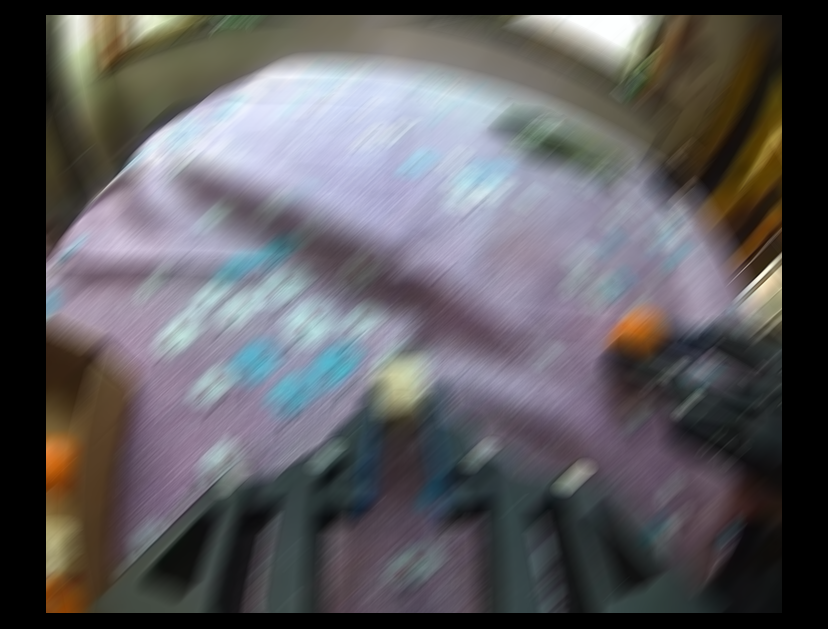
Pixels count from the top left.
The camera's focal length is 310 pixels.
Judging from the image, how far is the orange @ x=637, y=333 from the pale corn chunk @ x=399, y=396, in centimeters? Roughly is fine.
14cm

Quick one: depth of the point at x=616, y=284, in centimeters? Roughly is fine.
21cm

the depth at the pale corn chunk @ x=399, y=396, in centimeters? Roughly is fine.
11cm

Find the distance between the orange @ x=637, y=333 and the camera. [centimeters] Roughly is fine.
14cm

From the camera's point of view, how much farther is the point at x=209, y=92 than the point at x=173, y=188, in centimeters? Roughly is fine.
67cm

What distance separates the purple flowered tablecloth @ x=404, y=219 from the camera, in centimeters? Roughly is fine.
20cm

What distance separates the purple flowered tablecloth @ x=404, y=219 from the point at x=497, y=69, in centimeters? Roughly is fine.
102cm

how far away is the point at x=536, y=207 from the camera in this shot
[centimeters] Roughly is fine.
24cm

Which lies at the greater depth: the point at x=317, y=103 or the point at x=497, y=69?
The point at x=497, y=69

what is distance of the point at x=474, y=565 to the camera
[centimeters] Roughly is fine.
10cm

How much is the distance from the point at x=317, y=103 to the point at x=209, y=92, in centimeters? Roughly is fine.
120cm

